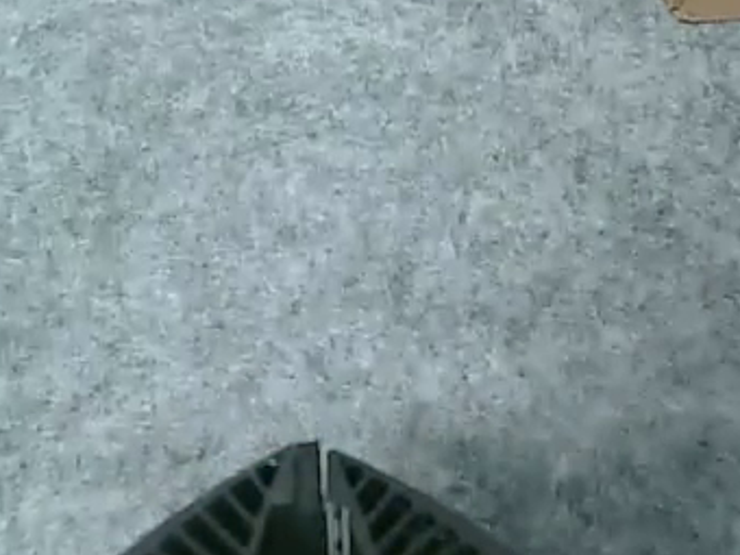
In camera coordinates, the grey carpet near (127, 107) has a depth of 8.6 in.
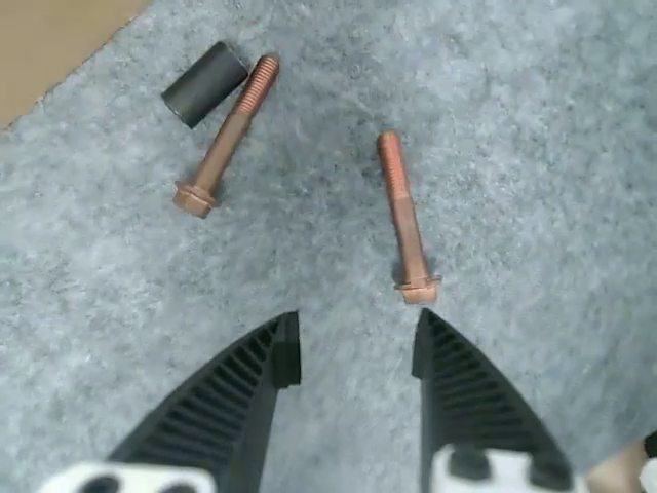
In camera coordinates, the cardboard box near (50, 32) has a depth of 6.9 in.
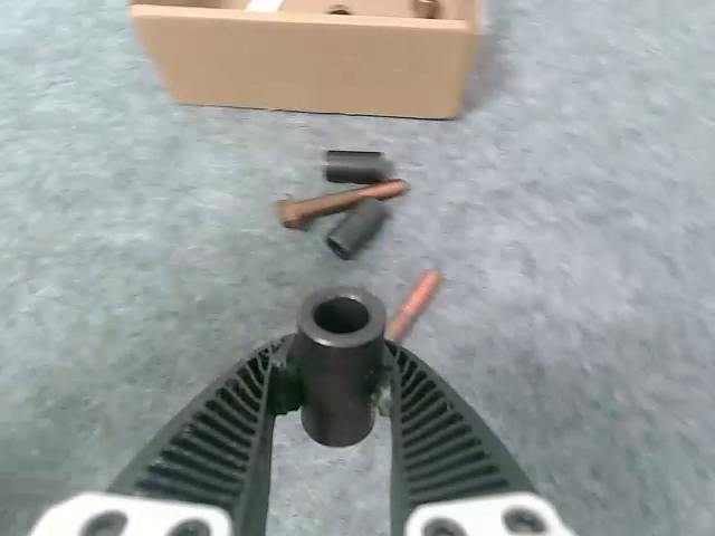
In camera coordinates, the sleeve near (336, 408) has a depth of 4.5 in.
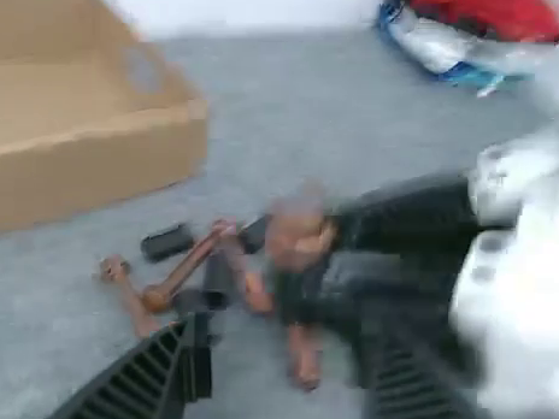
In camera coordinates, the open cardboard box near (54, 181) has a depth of 12.5 in.
